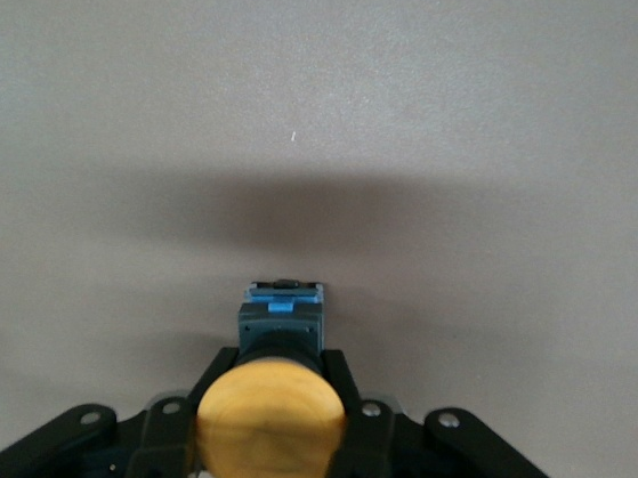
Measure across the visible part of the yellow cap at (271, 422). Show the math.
Actual size ≈ 3.7 cm
Endpoints: (196, 422), (344, 422)
Size in pixels = 344 - 196 = 148 px
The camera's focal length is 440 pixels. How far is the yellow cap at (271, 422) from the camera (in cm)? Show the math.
Depth = focal length · actual size / size in pixels = 440 · 3.7 / 148 = 11.0 cm
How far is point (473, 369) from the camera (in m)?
0.182
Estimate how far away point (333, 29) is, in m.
0.166
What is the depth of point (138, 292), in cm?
18.5
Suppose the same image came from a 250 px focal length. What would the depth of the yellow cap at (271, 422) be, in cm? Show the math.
Depth = focal length · actual size / size in pixels = 250 · 3.7 / 148 = 6.2 cm
